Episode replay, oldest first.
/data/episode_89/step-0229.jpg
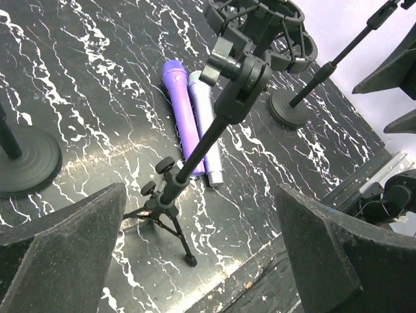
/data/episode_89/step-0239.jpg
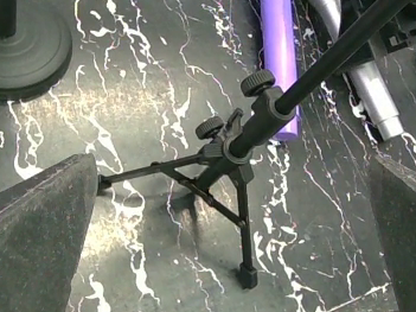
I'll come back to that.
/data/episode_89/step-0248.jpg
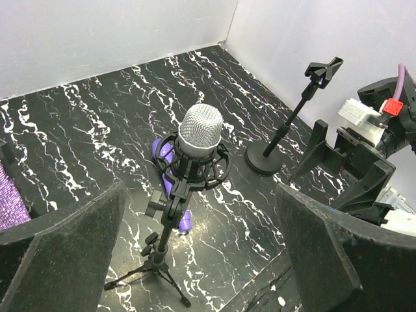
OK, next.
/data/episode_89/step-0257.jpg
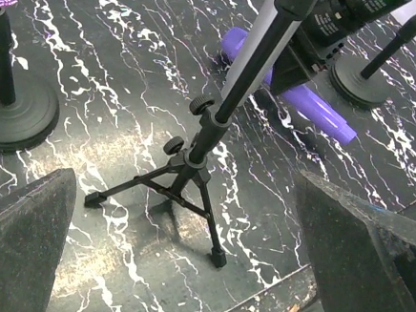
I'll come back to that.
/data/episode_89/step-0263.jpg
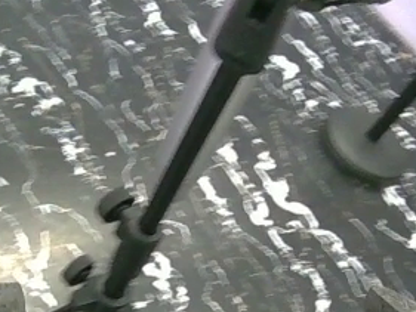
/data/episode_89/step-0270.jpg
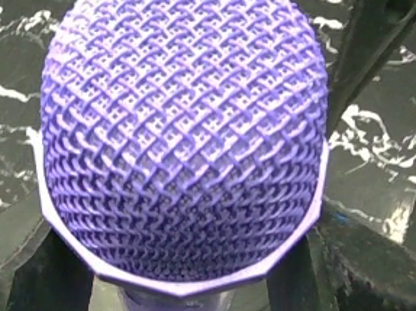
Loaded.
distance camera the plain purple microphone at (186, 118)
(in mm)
74 millimetres

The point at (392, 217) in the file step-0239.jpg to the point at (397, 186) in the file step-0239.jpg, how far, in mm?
10 millimetres

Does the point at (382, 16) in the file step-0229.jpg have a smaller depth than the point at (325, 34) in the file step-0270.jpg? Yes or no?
Yes

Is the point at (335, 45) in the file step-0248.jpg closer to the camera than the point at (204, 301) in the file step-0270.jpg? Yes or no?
No

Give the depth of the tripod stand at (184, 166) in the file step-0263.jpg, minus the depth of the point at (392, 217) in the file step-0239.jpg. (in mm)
120 millimetres

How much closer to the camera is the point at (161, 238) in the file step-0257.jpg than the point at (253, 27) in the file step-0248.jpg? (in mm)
491 millimetres

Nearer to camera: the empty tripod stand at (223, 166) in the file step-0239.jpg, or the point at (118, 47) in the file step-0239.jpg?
The empty tripod stand at (223, 166) in the file step-0239.jpg

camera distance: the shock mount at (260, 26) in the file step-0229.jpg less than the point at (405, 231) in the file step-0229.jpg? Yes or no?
Yes

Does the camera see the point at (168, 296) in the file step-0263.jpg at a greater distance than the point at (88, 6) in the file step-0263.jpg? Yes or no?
No

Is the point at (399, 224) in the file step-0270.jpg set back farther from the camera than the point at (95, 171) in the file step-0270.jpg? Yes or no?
Yes

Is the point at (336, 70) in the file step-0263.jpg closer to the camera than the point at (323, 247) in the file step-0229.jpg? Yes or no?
No

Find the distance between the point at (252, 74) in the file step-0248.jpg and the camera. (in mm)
950 millimetres

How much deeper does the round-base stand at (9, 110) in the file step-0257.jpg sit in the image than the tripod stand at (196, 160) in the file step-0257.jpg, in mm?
58 millimetres

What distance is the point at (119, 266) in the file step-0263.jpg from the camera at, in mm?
298 millimetres

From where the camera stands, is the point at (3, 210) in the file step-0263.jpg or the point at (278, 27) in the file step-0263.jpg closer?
The point at (278, 27) in the file step-0263.jpg

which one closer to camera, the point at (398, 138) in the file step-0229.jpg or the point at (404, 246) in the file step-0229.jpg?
The point at (404, 246) in the file step-0229.jpg

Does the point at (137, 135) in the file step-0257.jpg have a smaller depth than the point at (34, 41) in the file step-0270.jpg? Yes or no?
Yes

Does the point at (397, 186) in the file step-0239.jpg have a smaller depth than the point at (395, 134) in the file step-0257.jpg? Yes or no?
Yes

